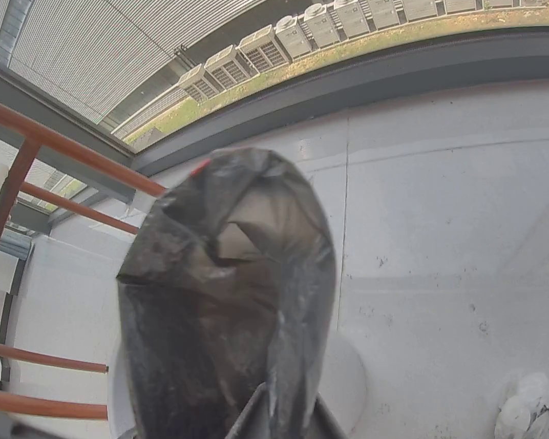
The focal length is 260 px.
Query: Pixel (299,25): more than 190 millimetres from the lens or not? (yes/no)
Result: yes
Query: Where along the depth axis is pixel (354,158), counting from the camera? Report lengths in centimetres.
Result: 45.6 centimetres
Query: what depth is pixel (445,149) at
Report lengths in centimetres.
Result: 36.9 centimetres
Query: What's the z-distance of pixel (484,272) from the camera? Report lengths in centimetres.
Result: 27.4 centimetres
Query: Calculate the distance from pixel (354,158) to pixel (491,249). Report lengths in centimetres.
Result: 26.6 centimetres
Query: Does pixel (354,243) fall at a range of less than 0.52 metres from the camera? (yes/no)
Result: yes
